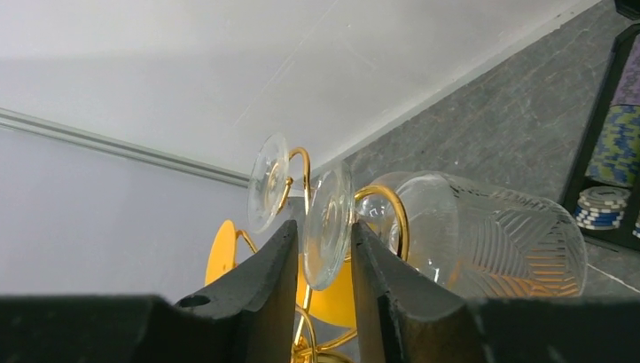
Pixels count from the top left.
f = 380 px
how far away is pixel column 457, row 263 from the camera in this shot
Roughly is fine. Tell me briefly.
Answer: In camera coordinates, pixel column 457, row 263 has a depth of 14 cm.
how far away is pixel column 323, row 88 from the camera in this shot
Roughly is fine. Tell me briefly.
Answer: In camera coordinates, pixel column 323, row 88 has a depth of 69 cm.
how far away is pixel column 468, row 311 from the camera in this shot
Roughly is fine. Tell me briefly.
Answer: In camera coordinates, pixel column 468, row 311 has a depth of 3 cm.
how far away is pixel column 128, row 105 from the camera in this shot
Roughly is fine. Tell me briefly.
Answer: In camera coordinates, pixel column 128, row 105 has a depth of 77 cm.
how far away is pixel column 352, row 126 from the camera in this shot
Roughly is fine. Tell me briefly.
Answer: In camera coordinates, pixel column 352, row 126 has a depth of 79 cm.
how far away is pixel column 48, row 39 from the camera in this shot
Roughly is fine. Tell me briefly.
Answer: In camera coordinates, pixel column 48, row 39 has a depth of 61 cm.
